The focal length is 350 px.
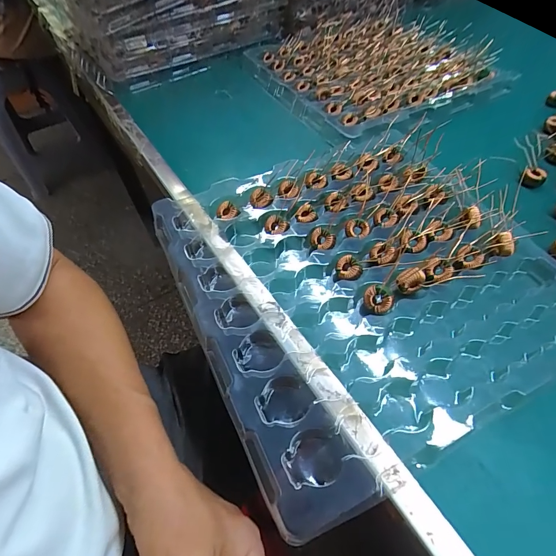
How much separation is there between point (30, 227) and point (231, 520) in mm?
274

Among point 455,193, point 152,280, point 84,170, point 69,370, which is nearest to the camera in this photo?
point 69,370

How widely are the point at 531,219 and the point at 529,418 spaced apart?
0.208 m

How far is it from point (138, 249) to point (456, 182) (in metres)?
1.157

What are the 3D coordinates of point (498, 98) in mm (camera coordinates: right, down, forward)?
(294, -239, 463)

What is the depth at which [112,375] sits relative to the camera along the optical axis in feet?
0.956

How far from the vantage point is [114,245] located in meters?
1.299

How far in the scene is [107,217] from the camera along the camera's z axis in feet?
4.509

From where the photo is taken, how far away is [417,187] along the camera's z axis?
345 millimetres

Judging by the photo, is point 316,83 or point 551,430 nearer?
point 551,430

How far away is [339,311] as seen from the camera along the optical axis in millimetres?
277

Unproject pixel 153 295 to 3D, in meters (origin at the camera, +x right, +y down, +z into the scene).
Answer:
(-0.424, 0.061, 1.182)

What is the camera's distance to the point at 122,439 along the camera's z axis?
26.7 centimetres

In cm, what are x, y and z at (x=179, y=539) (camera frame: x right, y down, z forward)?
(-6.4, 17.1, 22.7)

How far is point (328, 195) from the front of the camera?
34.1cm

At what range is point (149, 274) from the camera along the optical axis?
1215mm

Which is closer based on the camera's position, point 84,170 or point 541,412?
point 541,412

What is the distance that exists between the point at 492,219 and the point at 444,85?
0.256 m

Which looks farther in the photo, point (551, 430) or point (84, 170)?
point (84, 170)

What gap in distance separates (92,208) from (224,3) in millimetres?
1117

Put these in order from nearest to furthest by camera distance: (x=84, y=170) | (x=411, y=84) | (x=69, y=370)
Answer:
(x=69, y=370) < (x=411, y=84) < (x=84, y=170)

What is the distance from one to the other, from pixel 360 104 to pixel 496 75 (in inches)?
7.71

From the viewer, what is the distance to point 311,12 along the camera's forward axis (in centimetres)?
64.1
